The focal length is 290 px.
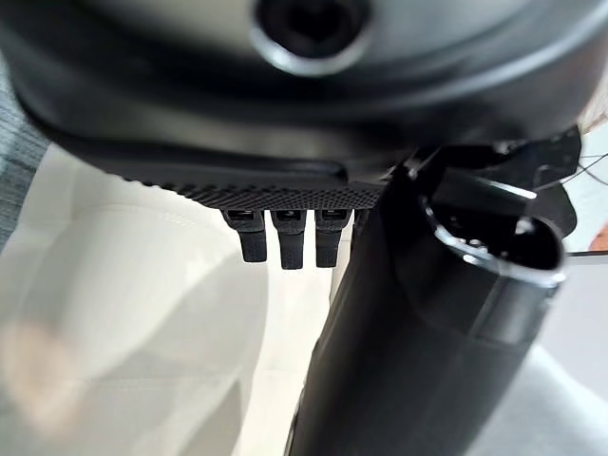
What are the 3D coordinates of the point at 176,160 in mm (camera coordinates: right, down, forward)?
(-33, -19, 68)

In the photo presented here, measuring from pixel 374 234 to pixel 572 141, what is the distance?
0.052 m

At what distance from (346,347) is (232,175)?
0.208 ft

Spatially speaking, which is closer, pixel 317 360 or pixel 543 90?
pixel 543 90

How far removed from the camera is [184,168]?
0.071m

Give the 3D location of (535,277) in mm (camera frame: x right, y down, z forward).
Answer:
(47, 9, 63)

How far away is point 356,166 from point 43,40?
63mm

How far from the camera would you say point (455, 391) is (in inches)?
3.17

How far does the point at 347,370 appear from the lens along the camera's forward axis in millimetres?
93

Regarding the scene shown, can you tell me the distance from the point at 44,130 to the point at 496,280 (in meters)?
0.105

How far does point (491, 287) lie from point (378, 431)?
58mm

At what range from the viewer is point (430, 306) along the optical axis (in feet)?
0.239

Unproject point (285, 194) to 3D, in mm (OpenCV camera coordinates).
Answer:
(-10, -14, 91)

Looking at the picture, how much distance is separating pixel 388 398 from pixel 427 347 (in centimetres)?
2.3

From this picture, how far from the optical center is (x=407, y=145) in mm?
64

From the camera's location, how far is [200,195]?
0.090m

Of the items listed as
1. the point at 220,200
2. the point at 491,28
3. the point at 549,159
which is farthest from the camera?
the point at 220,200

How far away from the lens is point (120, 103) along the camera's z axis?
0.056 metres

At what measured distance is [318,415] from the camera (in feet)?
0.325

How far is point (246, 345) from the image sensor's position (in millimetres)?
427

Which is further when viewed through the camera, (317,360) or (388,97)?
(317,360)

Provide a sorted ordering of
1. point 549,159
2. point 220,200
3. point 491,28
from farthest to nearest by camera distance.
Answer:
point 220,200, point 549,159, point 491,28

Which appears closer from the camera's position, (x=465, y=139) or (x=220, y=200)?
(x=465, y=139)
